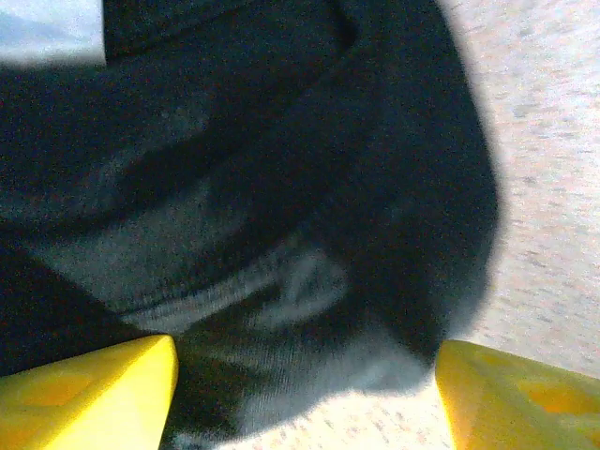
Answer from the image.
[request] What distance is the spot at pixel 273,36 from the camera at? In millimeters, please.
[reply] 123 mm
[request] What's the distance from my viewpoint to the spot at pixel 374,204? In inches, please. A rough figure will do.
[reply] 4 in
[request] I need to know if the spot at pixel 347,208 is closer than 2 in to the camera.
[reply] no
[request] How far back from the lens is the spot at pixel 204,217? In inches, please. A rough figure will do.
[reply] 4 in
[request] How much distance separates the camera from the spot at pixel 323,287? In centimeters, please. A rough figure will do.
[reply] 10 cm
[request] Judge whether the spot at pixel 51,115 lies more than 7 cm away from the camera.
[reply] yes
